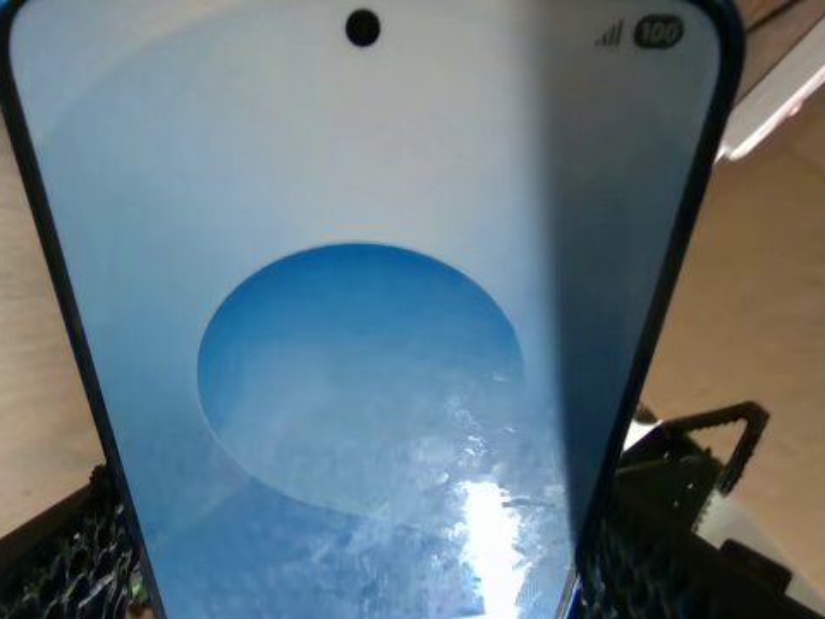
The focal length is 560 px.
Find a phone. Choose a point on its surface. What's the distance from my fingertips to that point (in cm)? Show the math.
Where the fingertips would meet: at (359, 508), depth ≈ 9.5 cm
Phone: at (366, 189), depth ≈ 6.1 cm
Ahead = object depth - fingertip depth = 6.1 - 9.5 = -3.4 cm
Right of the fingertips ≈ 0.1 cm
Down from the fingertips ≈ -4.7 cm
Total distance = √(ahead² + right² + down²) = √((-3.4)² + 0.1² + (-4.7)²) = 5.8 cm
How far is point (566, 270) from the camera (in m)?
0.06
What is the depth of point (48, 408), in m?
0.18
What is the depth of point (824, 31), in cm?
36.8
